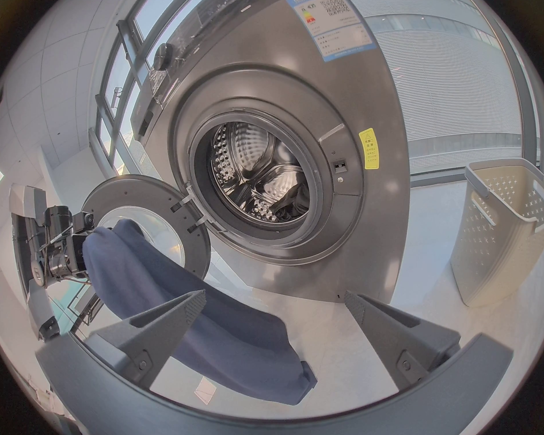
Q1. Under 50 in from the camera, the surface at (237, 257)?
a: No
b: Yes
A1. b: Yes

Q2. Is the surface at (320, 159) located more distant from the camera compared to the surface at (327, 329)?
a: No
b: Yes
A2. a: No

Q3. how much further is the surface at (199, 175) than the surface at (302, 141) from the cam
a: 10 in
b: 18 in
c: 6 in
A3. c: 6 in

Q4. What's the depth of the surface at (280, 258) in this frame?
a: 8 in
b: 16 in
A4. b: 16 in

